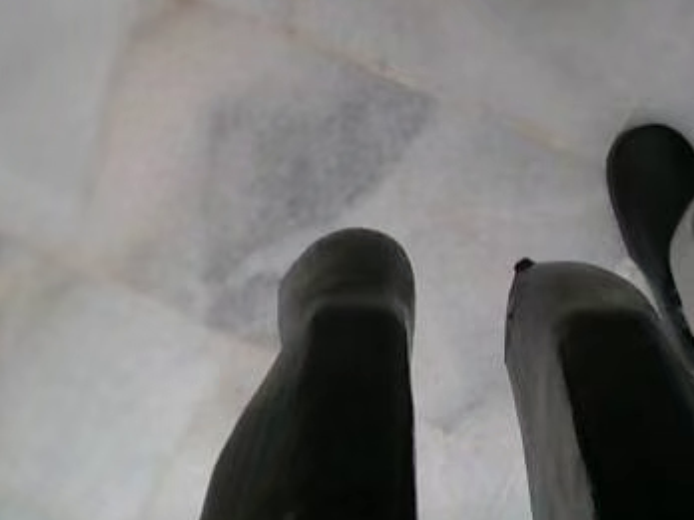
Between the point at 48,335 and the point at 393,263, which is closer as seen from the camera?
the point at 393,263

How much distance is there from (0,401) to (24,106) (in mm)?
272

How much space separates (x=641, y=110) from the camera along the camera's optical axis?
23.56 inches

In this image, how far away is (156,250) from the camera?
27.77 inches

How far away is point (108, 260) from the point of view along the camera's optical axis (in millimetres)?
717

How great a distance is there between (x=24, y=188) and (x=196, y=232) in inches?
6.37

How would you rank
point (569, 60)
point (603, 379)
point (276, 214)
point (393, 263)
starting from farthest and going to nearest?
point (276, 214), point (569, 60), point (393, 263), point (603, 379)

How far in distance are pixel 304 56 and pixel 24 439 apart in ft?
1.435

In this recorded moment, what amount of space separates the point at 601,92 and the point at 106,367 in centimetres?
48.1

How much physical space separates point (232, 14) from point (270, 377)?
2.019ft

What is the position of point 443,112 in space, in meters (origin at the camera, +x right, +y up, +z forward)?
(0.076, 0.116, 0.630)

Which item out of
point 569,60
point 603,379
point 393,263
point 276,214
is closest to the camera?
point 603,379

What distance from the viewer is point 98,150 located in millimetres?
698

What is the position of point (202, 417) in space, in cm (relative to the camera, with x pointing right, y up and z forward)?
(-12.5, -13.6, 73.0)

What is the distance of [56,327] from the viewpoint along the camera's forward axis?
0.743m

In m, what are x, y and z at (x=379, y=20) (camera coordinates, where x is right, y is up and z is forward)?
(0.026, 0.188, 0.626)

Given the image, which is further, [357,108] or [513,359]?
[357,108]

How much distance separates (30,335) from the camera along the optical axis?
75.1cm

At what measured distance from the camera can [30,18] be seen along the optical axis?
689mm

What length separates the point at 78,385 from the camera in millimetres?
750

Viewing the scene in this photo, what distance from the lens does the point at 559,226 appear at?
62.9 centimetres

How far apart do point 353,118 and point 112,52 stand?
0.212 meters
